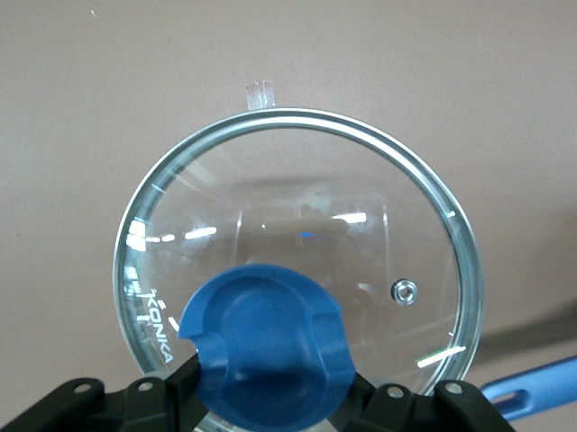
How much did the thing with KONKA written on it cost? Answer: The photo doesn't show its price, so I can't tell.
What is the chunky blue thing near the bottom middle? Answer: The knob of a glass lid.
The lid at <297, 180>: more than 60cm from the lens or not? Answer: Nope.
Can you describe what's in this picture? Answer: A round glass lid with a metal rim and a blue knob stands upright against a plain beige surface, with black gripper parts along the bottom edge and part of a blue handle at the lower right.
